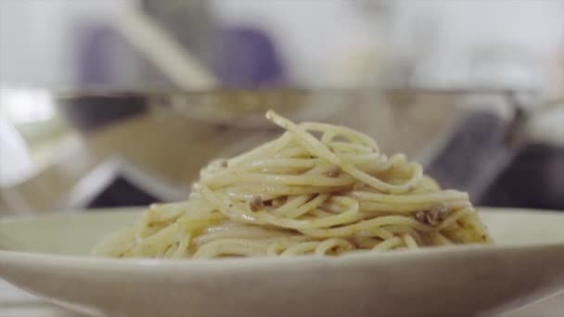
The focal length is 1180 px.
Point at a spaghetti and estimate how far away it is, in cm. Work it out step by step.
Position in the image: (304, 203)
Edge pixels: (93, 250), (466, 195)
Span in pixels = sqrt((466 - 93)^2 + (250 - 195)^2) = 377 px
Physical span ≈ 14.0 cm
Depth = focal length * physical span / span in pixels = 1180 * 14.0 / 377 = 43.8 cm
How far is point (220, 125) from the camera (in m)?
0.632
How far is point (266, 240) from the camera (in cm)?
42.3
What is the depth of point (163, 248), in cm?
45.2
